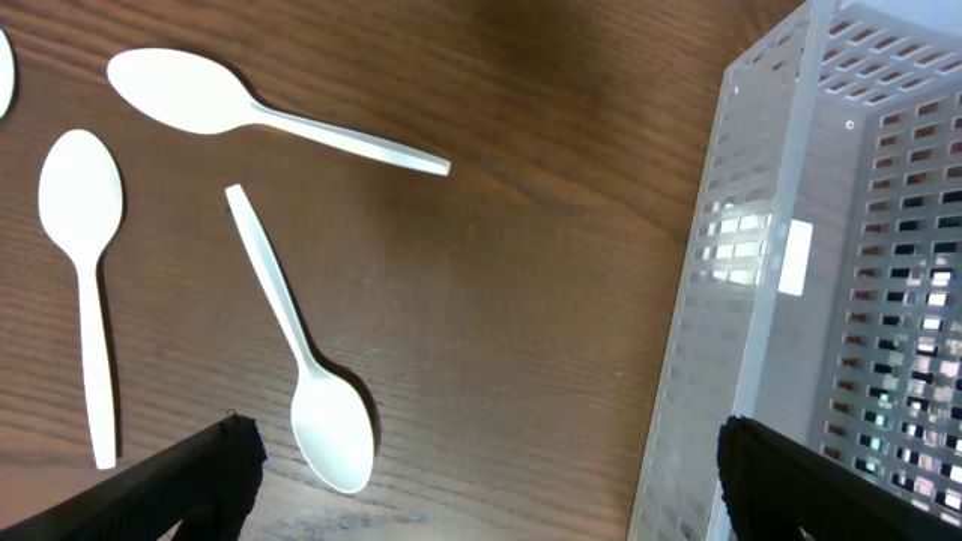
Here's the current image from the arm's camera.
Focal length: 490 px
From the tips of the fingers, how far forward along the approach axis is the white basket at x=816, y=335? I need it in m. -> 0.181 m.
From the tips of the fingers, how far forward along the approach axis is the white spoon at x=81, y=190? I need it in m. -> 0.166 m.
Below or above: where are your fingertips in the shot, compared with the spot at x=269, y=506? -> Above.
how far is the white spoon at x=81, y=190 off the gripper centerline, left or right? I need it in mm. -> 203 mm left.
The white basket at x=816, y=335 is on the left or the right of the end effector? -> Right.
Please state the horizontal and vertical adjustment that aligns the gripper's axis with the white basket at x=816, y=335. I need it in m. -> 0.207 m right, 0.095 m down.
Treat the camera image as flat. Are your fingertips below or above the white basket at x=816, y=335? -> Below.
